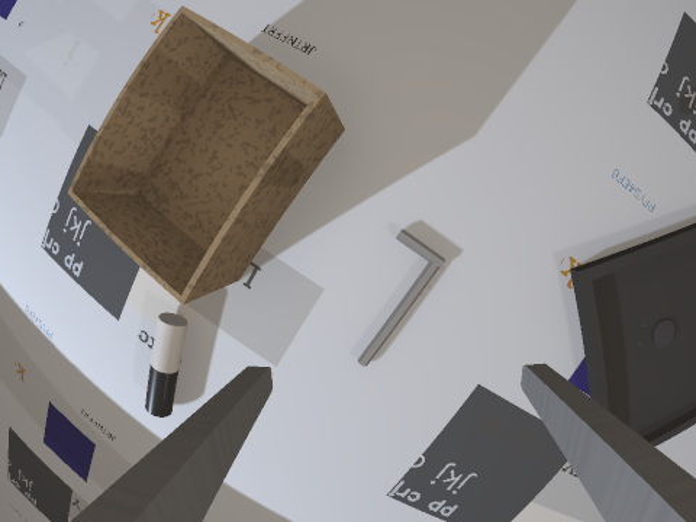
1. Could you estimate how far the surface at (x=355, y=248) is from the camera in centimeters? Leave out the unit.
20.6
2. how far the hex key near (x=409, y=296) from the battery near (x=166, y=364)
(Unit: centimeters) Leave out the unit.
14.5
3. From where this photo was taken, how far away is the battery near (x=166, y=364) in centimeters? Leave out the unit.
20.8
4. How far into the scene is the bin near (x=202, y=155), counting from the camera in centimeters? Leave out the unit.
20.7
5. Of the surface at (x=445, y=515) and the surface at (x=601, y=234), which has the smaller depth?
surface at (x=601, y=234)
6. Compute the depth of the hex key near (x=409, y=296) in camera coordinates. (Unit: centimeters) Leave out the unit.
20.0
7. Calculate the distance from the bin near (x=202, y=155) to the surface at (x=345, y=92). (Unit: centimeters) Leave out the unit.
8.7
